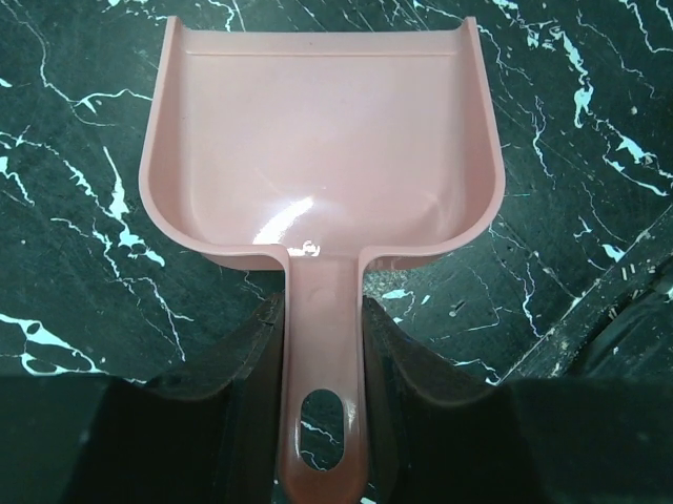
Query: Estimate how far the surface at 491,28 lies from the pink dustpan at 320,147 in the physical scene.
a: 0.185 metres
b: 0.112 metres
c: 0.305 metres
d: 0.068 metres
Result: b: 0.112 metres
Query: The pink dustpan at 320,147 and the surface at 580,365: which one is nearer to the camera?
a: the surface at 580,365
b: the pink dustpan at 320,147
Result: b: the pink dustpan at 320,147
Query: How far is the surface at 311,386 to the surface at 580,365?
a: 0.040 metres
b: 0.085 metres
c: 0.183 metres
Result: c: 0.183 metres
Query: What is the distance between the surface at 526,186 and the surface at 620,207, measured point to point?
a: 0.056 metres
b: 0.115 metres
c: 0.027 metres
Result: a: 0.056 metres
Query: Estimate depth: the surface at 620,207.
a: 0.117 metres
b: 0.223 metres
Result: b: 0.223 metres
